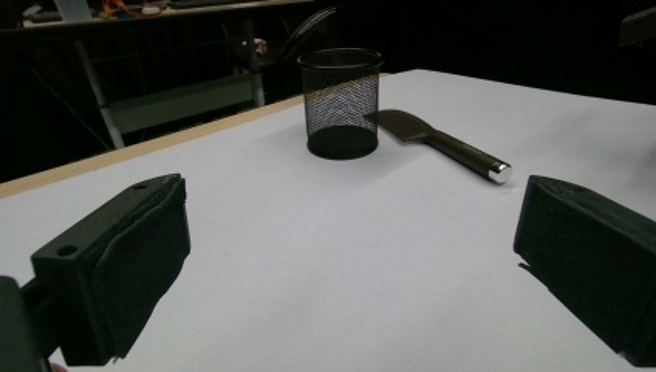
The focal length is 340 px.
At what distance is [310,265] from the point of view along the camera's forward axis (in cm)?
23.5

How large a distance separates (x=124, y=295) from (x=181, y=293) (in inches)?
6.59

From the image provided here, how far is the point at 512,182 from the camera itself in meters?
0.316

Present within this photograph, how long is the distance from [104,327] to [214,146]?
14.61 inches

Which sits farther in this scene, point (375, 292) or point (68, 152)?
point (68, 152)

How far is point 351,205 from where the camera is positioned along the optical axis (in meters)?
0.294

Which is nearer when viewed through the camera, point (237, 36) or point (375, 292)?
point (375, 292)

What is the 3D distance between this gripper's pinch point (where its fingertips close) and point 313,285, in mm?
126

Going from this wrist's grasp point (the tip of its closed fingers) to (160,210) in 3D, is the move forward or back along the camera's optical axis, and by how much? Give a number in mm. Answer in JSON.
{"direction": "back", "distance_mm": 32}

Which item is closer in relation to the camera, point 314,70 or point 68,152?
point 314,70

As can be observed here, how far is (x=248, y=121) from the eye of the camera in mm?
481

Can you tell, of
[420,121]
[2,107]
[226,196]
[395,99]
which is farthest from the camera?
[2,107]

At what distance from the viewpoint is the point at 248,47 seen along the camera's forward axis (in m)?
1.637

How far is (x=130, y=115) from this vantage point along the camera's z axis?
4.945 ft

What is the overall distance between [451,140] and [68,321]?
354 mm

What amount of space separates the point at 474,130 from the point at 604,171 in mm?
140

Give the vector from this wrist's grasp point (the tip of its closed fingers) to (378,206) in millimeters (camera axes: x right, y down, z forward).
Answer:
(33, 16, 179)

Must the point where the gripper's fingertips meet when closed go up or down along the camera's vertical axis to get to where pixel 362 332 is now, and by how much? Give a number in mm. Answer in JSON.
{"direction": "down", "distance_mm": 80}

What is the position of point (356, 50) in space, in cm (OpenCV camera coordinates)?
(3.1, -14.7, 36.4)

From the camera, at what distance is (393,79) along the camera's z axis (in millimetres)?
644

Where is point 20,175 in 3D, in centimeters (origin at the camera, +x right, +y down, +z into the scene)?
(-127.4, -4.3, 138.2)

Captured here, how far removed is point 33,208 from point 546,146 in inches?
20.88

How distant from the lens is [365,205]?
29.3 centimetres

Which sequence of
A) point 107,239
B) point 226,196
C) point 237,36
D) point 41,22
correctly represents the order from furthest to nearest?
point 237,36 > point 41,22 > point 226,196 > point 107,239

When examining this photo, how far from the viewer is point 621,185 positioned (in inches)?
11.95

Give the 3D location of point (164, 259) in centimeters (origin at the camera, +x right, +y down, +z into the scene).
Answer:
(-4.0, 1.8, 8.2)
